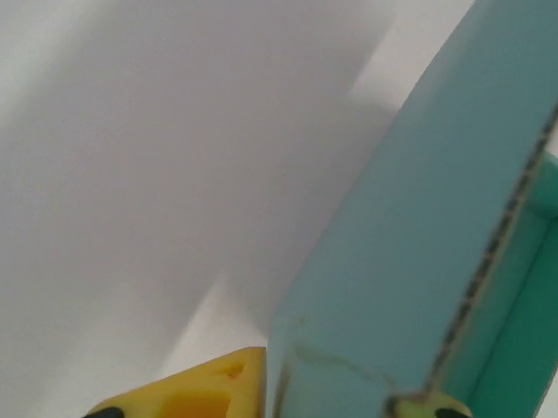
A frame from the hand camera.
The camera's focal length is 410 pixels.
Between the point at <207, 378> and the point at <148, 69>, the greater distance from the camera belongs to the point at <148, 69>.
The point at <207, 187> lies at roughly 21.7 cm from the camera.
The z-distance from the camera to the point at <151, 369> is 19.4 cm.
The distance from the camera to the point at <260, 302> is 20.9 cm.
